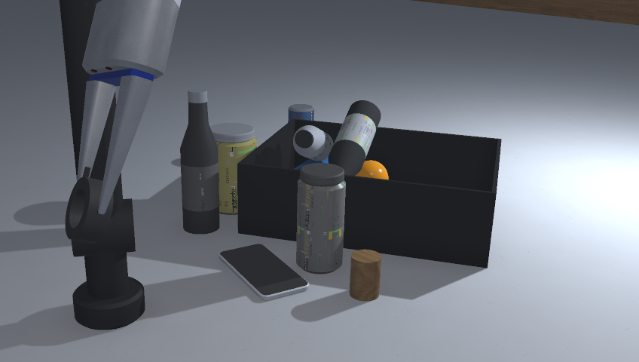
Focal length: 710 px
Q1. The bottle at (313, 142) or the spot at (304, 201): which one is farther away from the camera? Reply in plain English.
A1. Comparing the bottle at (313, 142) with the spot at (304, 201), the object at greater depth is the bottle at (313, 142).

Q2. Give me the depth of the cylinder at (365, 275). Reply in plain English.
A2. The cylinder at (365, 275) has a depth from the camera of 94.3 centimetres.

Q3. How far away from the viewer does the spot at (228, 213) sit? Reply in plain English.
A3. Measured from the camera, the spot at (228, 213) is 122.4 centimetres away.

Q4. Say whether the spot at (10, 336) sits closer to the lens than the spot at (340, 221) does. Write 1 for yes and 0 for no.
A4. 1

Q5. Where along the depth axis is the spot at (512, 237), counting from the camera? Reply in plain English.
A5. Looking through the camera, the spot at (512, 237) is about 117.3 centimetres away.

